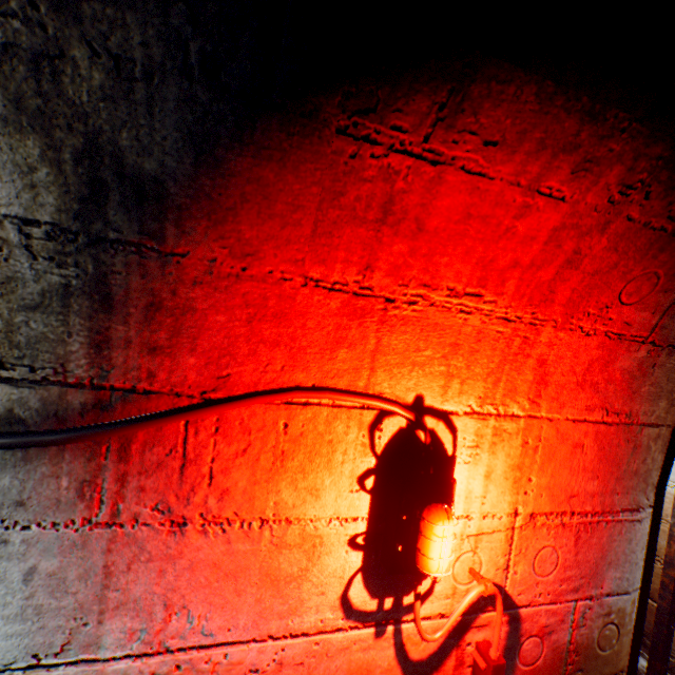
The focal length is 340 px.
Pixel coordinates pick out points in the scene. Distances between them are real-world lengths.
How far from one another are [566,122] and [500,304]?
44 centimetres

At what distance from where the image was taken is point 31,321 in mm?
704

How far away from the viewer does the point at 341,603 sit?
38.8 inches

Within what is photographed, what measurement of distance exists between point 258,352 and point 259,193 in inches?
14.4

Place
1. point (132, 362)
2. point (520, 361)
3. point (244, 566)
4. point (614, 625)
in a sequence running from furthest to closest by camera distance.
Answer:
point (614, 625) → point (520, 361) → point (244, 566) → point (132, 362)

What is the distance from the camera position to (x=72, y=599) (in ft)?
2.60

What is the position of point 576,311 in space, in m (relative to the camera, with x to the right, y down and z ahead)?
(0.72, -0.08, 1.01)

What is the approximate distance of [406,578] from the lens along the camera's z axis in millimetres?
1040

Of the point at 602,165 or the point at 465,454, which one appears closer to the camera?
the point at 602,165

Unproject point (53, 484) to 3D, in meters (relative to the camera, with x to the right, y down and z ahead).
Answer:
(-0.65, 0.34, 0.77)

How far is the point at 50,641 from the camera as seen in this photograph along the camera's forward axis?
79cm

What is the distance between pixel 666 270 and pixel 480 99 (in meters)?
0.82

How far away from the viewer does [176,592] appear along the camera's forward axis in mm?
857

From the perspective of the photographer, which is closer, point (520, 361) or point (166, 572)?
point (166, 572)

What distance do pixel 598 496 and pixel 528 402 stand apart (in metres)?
0.53

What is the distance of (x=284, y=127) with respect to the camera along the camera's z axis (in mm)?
616

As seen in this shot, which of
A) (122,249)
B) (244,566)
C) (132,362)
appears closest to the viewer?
(122,249)

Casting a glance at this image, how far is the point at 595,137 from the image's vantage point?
2.21ft

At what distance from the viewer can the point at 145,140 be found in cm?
60

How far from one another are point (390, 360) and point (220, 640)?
87 cm

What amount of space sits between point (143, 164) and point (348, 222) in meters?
0.41

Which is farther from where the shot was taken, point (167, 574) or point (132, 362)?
point (167, 574)

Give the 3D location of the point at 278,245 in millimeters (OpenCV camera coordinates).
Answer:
(-131, -206, 752)
